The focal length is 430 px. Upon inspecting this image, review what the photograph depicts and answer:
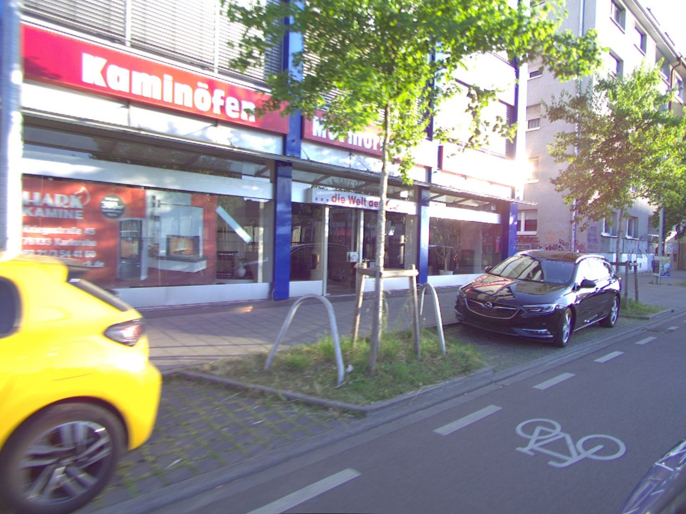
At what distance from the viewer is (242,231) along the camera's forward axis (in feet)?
29.7

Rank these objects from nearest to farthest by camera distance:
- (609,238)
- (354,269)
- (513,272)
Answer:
(513,272)
(354,269)
(609,238)

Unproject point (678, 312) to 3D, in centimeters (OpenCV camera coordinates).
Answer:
(877, 140, 1151)

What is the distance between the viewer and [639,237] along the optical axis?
26821mm

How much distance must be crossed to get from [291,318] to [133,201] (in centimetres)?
354

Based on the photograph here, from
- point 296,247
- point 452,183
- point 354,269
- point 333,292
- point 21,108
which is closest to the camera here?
point 21,108

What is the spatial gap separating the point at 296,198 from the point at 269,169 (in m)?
0.90

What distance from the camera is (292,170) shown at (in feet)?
31.9

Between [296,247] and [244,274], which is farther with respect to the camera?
[296,247]

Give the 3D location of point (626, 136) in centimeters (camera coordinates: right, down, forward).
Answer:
(724, -297, 1116)

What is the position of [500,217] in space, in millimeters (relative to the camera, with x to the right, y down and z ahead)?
(5873, -1428, 16126)

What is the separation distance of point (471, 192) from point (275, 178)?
338 inches

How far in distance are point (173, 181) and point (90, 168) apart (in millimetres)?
1427

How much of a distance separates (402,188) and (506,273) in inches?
194

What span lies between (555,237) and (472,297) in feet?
58.3

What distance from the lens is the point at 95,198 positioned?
7151 mm

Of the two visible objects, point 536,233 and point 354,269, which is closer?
point 354,269

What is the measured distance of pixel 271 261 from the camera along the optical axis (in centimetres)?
967

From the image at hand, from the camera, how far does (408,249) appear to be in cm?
1323

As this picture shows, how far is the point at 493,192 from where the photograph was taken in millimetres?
13520

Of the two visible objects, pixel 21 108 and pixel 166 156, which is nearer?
pixel 21 108

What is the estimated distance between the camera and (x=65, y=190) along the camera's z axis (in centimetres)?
684

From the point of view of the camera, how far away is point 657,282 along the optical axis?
61.9ft
